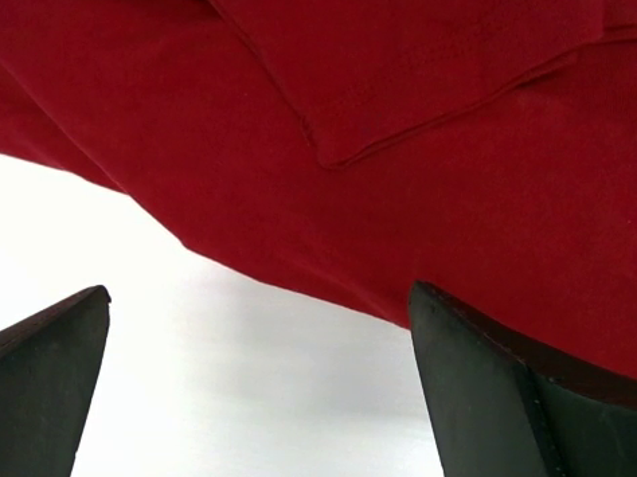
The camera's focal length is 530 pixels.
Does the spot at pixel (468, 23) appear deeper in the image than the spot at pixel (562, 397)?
Yes.
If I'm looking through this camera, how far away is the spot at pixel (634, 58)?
The photo places the spot at pixel (634, 58) at a depth of 173mm.
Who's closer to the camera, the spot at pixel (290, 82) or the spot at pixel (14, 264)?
In the depth comparison of the spot at pixel (290, 82) and the spot at pixel (14, 264), the closer one is the spot at pixel (290, 82).
